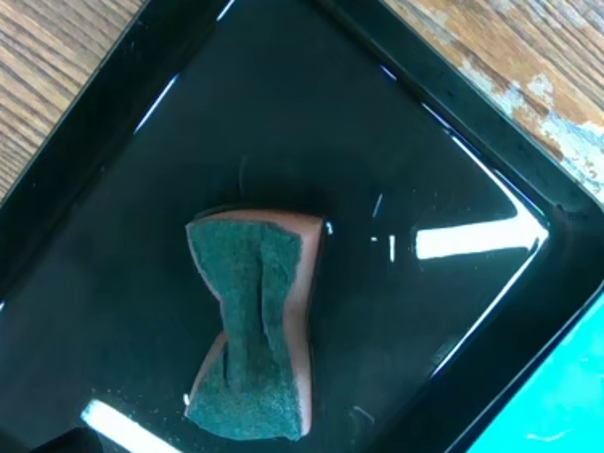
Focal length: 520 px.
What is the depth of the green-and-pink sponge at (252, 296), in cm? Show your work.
Physical size ≈ 9.6 cm
Edge pixels: (249, 439), (255, 211)
Size in the image = √((255 - 249)² + (439 - 211)²) = 228 px
Distance = focal length × physical size / size in the image = 520 × 9.6 / 228 = 21.9 cm
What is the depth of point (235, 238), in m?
0.199
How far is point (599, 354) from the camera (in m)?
0.243
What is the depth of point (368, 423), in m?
0.245
